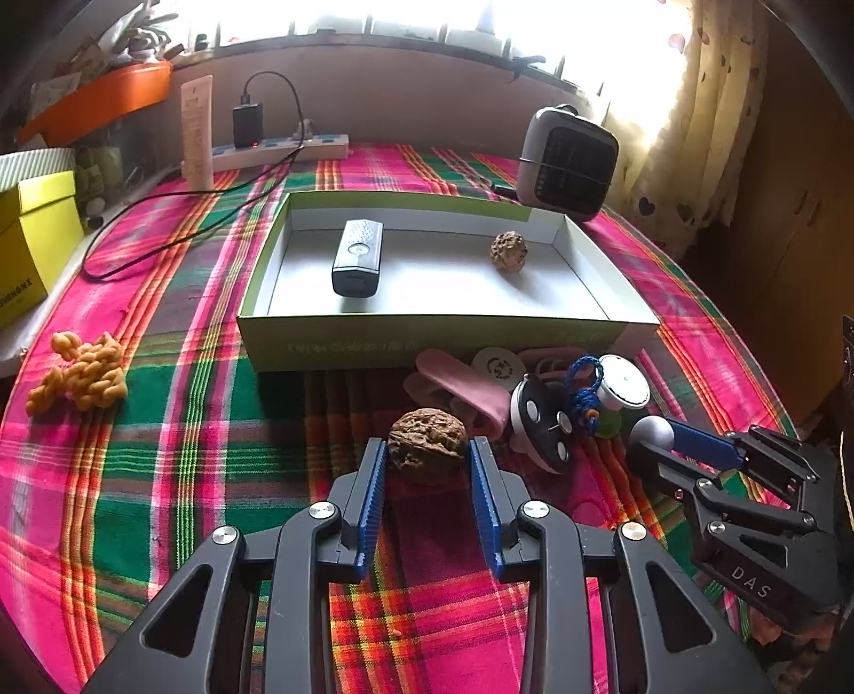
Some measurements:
A crop window is centered on the walnut located at (428, 442). To re-center it on the white tube located at (203, 162), which way should it slide, right or left?
left

If the only one of the walnut located at (428, 442) and the white tube located at (203, 162) left unmoved is the one nearest the lens, is the white tube located at (203, 162) left unmoved?
no

Suppose two copies of the white tube located at (203, 162) slid sideways at the same speed in opposite directions. Which way, right or left, is the one that exits the photo first going?
left

Which has less clearance from the photo's bottom edge, the walnut located at (428, 442) or the white tube located at (203, 162)?
the walnut

